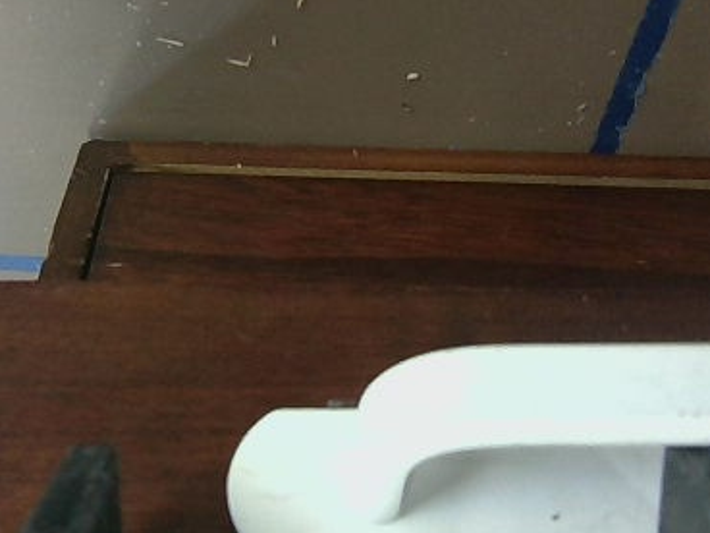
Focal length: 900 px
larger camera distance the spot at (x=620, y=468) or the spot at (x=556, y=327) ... spot at (x=556, y=327)
